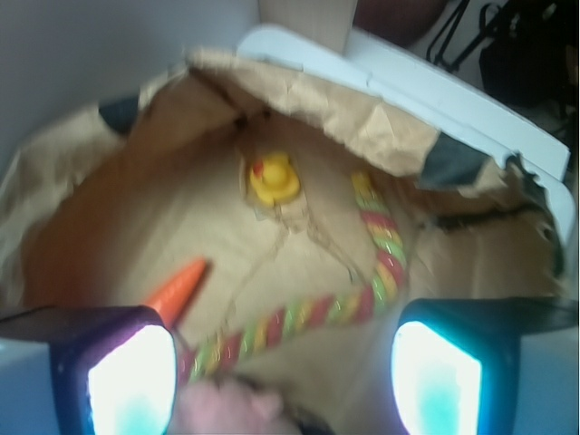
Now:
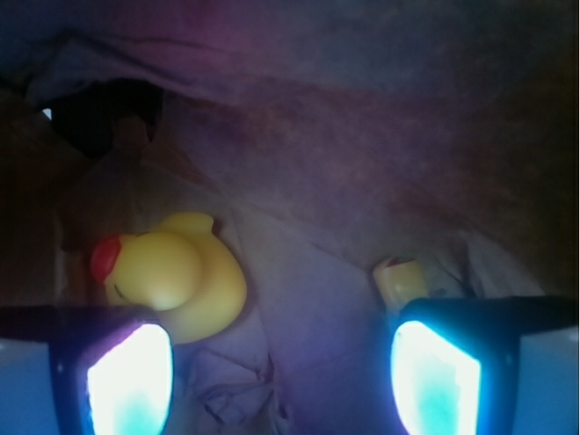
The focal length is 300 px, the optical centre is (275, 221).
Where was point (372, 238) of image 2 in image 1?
[353, 165]
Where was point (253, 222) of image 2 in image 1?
[304, 157]
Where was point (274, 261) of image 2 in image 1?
[311, 173]
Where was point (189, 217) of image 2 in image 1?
[279, 153]
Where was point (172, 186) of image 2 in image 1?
[271, 140]
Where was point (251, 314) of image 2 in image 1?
[301, 192]
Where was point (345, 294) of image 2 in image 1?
[340, 188]
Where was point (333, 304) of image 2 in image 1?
[334, 191]
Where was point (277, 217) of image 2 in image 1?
[314, 155]
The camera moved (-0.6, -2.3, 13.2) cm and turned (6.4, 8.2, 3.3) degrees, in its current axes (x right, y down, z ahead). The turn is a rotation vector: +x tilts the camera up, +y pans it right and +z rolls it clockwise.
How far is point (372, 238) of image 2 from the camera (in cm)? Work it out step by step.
Same point in image 1: (353, 165)
Lens distortion: small
Without the rotation = (353, 165) rotated by (-6.4, -8.2, -3.3) degrees = (305, 197)
Shift in x = 305 − 372 = -67 px
Pixels from centre = 305 − 275 = 30 px
Depth = (focal length × move right − pixels from centre × move ahead) ÷ shift = (300 × (-0.6) − 30 × 13.2) ÷ (-67) = (-180 − 396) ÷ (-67) = -576 ÷ (-67) = 8.6 cm
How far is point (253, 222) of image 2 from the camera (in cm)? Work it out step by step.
Same point in image 1: (304, 157)
Lens distortion: small
Without the rotation = (304, 157) rotated by (-6.4, -8.2, -3.3) degrees = (258, 191)
Shift in y = 191 − 222 = -31 px
Pixels from centre = 191 − 221 = -30 px
Depth = (focal length × move down − pixels from centre × move ahead) ÷ shift = (300 × (-2.3) − (-30) × 13.2) ÷ (-31) = (-690 − (-396)) ÷ (-31) = -294 ÷ (-31) = 9.5 cm
